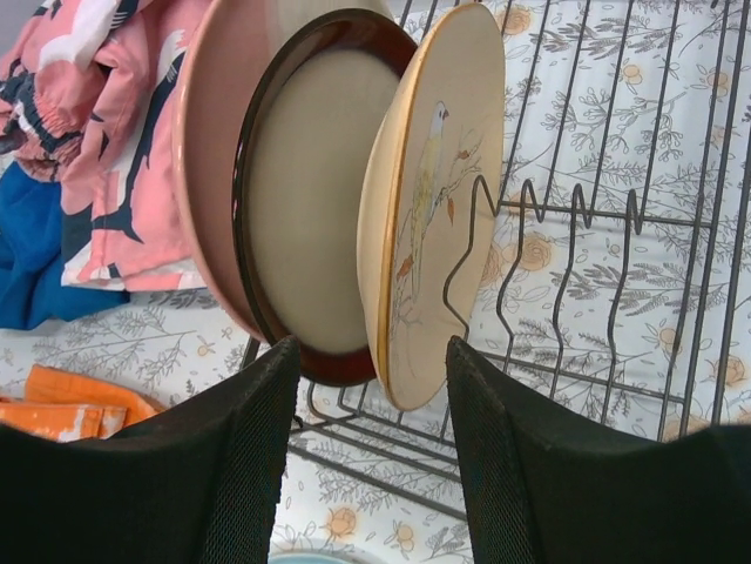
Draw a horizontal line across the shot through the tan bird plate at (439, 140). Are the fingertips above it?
no
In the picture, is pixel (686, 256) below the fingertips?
no
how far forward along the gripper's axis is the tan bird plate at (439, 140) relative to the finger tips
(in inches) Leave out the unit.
5.1
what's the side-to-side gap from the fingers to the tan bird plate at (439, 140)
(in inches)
1.3 to the right
